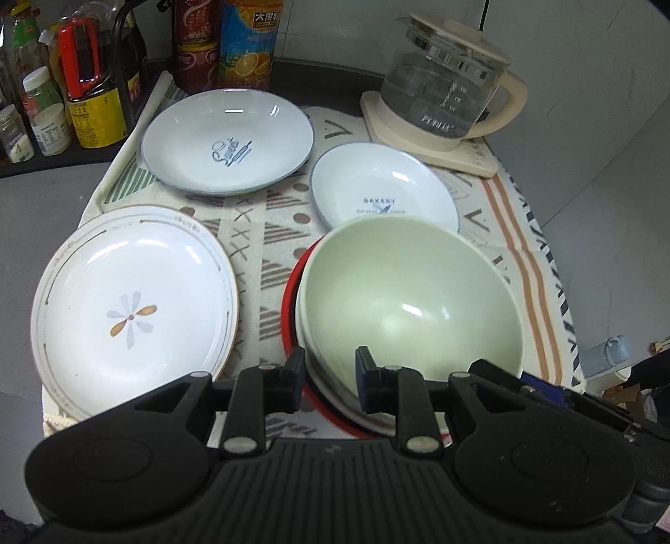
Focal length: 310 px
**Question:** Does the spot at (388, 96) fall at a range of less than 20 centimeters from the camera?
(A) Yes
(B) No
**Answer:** B

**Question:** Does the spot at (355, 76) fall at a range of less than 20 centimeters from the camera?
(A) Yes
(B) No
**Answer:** B

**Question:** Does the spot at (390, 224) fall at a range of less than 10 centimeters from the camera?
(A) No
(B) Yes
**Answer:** A

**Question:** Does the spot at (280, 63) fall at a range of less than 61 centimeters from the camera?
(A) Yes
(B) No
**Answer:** A

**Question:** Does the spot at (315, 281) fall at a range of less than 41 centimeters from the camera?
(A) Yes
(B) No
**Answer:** A

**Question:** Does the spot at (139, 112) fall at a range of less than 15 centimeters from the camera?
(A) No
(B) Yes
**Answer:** A

